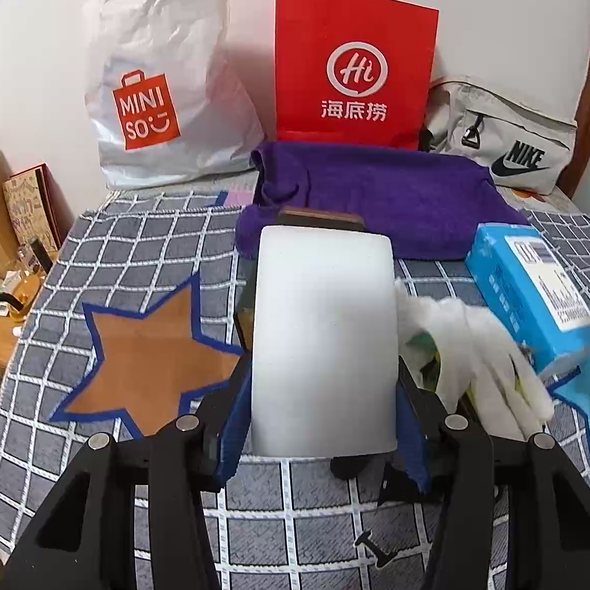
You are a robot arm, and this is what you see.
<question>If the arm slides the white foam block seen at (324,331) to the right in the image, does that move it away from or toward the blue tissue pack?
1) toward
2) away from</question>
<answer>1</answer>
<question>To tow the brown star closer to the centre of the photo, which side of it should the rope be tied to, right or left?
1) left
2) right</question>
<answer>2</answer>
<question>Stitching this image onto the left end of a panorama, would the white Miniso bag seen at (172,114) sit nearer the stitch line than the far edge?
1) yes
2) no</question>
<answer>2</answer>
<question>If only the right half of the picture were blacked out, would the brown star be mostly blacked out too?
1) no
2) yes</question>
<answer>1</answer>
